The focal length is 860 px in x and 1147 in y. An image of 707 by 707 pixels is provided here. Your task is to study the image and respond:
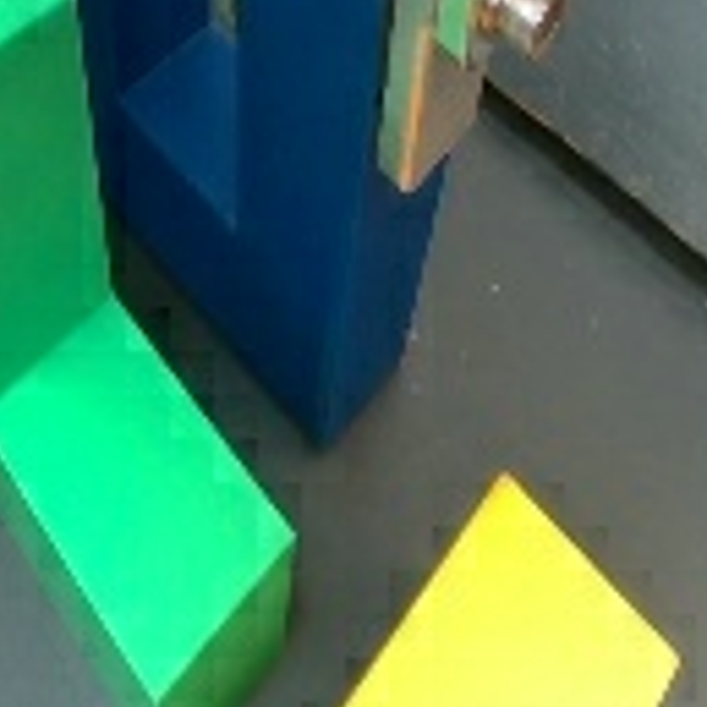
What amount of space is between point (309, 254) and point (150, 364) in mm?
34

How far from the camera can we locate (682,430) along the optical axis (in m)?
0.220

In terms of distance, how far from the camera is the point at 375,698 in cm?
14.5

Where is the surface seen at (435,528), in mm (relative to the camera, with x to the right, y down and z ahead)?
(18, 29, 201)

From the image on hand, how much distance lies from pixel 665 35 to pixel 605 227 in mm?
42

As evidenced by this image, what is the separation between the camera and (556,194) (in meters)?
0.248

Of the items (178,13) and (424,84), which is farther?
(178,13)

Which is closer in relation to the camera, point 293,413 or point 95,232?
point 95,232

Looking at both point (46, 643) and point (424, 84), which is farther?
point (46, 643)

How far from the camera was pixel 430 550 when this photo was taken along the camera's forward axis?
0.651ft

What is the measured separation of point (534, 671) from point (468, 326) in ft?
0.284

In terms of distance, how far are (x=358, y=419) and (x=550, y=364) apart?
51mm

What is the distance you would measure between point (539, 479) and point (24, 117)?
0.446ft

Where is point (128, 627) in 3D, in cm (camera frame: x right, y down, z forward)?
(-3.5, 3.2, 13.7)

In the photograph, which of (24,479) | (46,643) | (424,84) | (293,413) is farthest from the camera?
(293,413)

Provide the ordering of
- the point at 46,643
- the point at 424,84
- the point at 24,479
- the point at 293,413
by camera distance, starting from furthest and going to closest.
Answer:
the point at 293,413 → the point at 46,643 → the point at 24,479 → the point at 424,84

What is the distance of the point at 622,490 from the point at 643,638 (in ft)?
0.189

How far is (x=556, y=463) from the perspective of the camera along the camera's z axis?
21.2 cm

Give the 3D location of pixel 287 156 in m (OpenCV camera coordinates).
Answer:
(-0.012, -0.027, 0.156)

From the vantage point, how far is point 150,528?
0.143m

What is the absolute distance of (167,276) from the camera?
0.719ft

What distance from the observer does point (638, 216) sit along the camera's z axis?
0.245 metres

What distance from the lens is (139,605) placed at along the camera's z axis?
138 mm
